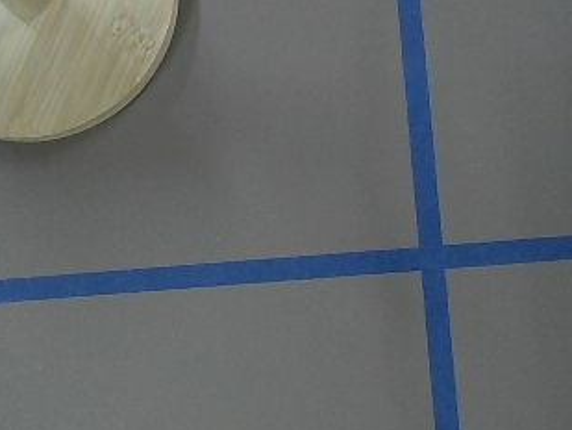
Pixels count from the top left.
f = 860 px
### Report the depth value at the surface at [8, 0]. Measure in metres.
I'd say 0.356 metres.

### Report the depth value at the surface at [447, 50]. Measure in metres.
I'd say 0.370 metres.

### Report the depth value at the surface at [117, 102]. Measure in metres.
I'd say 0.367 metres.

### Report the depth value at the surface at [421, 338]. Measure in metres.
I'd say 0.355 metres.

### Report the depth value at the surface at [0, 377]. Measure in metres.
I'd say 0.367 metres.

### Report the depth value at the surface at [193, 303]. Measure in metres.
I'd say 0.364 metres.

